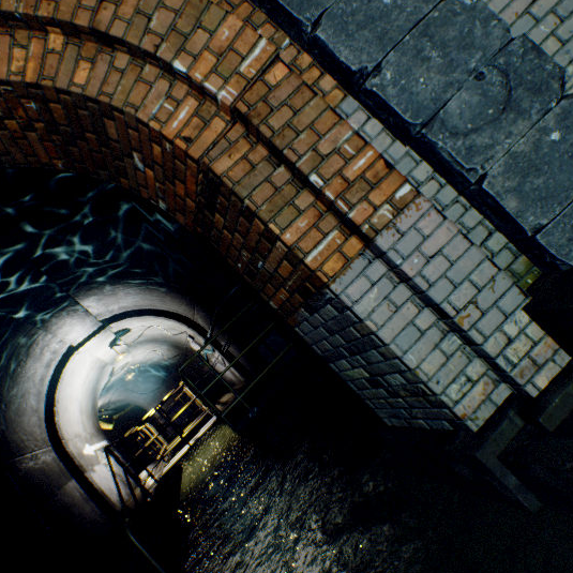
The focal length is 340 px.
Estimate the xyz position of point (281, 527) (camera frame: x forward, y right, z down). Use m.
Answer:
(3.84, -0.07, 2.75)

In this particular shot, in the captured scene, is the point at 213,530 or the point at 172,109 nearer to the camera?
the point at 172,109

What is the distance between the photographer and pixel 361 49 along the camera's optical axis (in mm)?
1794

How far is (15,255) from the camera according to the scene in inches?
171

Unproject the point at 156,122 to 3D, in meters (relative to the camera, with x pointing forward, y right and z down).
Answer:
(1.91, -0.73, -0.92)

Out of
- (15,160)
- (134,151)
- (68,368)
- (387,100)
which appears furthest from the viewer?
(68,368)

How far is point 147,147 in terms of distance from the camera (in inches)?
82.9

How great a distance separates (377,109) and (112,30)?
1.47 m

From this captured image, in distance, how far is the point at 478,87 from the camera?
1.78m

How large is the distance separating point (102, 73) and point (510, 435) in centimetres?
290

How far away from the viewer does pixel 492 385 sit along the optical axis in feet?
6.22

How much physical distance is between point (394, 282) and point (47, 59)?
2.31m

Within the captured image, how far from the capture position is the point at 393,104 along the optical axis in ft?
5.84

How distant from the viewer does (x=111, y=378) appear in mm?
14045

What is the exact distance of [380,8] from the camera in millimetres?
1802

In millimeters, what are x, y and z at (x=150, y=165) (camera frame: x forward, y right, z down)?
(2257, -912, -806)

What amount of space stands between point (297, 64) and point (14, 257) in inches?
176

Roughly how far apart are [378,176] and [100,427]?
1370cm

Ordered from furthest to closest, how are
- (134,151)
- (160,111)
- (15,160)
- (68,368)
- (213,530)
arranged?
(68,368)
(213,530)
(15,160)
(134,151)
(160,111)

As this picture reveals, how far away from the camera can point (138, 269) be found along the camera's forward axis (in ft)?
20.8

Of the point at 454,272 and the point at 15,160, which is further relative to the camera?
the point at 15,160

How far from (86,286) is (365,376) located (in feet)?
20.2

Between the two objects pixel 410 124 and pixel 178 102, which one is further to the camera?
pixel 178 102
